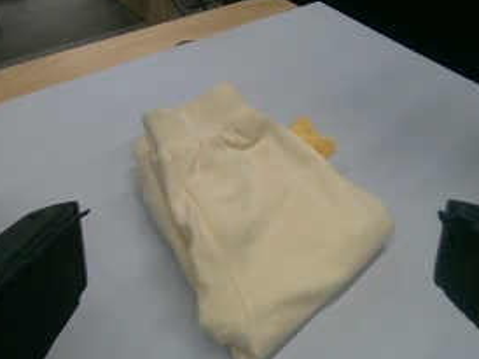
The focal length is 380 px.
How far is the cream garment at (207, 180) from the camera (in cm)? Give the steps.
True size ~ 18.7 cm
Opposite edges: (143, 116), (325, 298)
Size in pixels = sqrt((325 - 143)**2 + (298 - 116)**2) = 257 px
Distance = focal length * true size / size in pixels = 380 * 18.7 / 257 = 27.6 cm
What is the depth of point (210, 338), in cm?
25.1
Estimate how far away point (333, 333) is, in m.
0.26
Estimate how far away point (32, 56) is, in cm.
149.2
